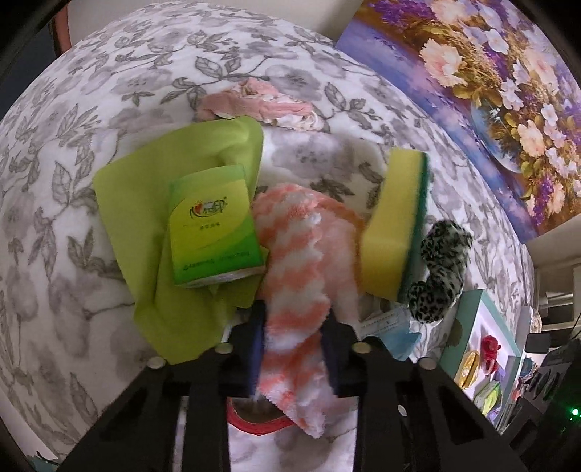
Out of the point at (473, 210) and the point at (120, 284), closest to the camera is the point at (120, 284).
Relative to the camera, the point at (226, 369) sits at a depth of 71 mm.
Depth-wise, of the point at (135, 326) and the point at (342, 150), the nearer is the point at (135, 326).
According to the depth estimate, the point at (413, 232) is 102 mm from the camera.
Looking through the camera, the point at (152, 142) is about 128 mm away.
